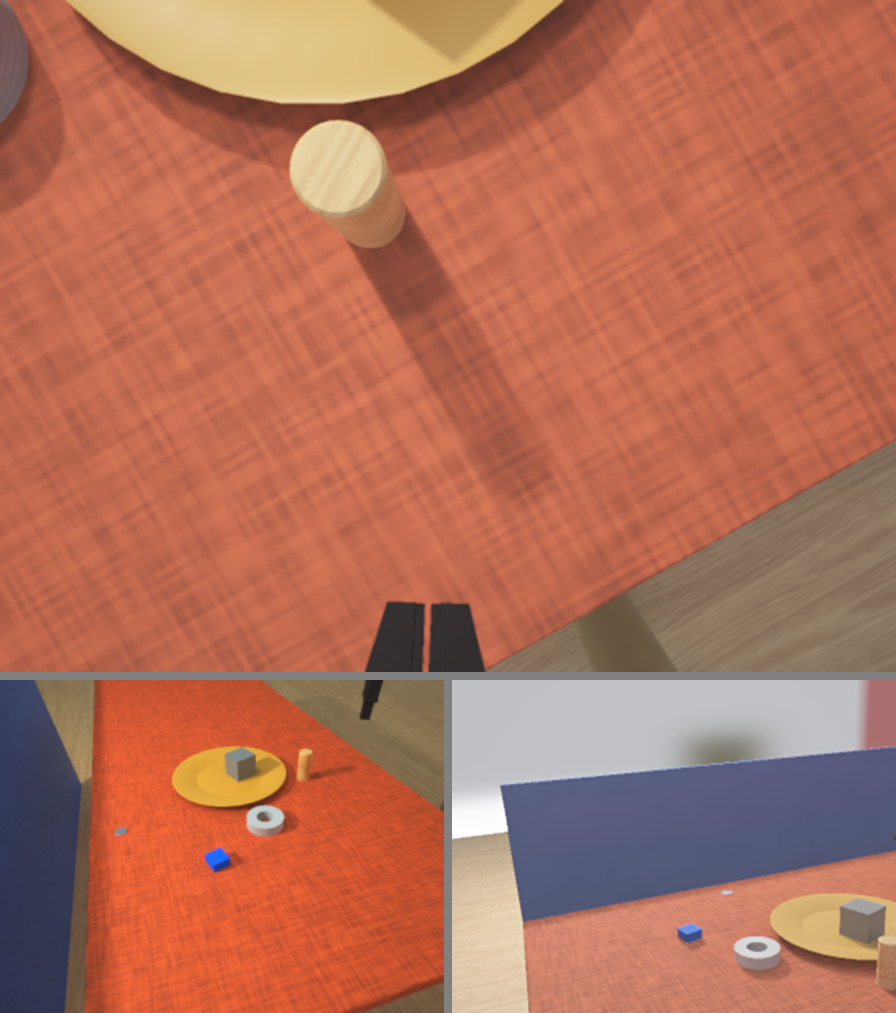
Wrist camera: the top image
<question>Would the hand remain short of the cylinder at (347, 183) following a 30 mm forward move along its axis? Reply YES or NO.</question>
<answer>YES</answer>
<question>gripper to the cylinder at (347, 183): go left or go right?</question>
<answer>I'd say left.</answer>
